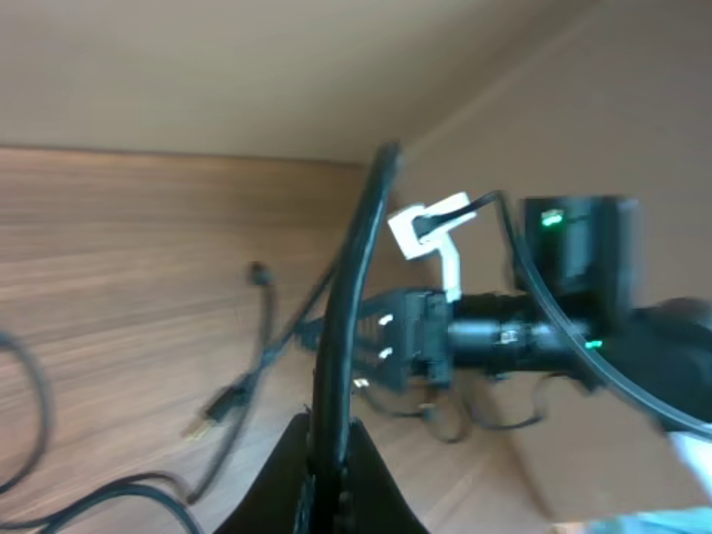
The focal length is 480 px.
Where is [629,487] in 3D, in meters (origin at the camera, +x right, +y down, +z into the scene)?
(0.466, 0.376, 0.838)

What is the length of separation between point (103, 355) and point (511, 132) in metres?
0.779

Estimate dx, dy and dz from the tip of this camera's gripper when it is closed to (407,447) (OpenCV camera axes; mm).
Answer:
(83, 242, 645)

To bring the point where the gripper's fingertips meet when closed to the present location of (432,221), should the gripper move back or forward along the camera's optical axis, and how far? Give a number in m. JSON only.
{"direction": "forward", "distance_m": 0.260}

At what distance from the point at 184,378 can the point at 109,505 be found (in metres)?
0.147

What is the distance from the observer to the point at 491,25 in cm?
73.7

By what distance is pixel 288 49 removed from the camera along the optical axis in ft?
1.921

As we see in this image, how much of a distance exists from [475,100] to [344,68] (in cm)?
36.3

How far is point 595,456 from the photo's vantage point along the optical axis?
86.8 centimetres

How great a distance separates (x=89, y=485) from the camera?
16.98 inches

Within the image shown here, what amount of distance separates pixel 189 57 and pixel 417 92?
427 mm

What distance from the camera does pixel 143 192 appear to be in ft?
2.007

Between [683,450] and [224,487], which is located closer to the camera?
[683,450]

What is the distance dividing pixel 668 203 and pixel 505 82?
349 millimetres

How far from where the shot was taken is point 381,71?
2.369ft

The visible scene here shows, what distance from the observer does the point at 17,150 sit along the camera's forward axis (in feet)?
1.703

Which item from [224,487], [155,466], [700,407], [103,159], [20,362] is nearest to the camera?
[700,407]

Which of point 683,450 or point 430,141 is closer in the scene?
point 683,450

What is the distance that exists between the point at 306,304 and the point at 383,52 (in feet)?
1.240

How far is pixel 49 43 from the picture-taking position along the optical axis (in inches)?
16.83

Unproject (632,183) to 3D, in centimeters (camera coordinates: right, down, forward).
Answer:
(44.5, -13.5, 79.5)

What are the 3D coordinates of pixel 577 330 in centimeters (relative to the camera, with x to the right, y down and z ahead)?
(14.2, 4.1, 31.7)

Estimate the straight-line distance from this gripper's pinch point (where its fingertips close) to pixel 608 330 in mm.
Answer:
269

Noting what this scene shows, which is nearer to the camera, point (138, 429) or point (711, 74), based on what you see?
point (138, 429)

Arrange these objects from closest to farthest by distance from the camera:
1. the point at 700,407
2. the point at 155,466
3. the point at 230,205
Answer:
the point at 700,407
the point at 155,466
the point at 230,205

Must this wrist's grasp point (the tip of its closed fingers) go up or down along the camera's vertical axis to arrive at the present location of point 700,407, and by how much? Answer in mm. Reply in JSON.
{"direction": "down", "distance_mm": 46}

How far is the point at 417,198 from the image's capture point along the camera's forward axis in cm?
105.1
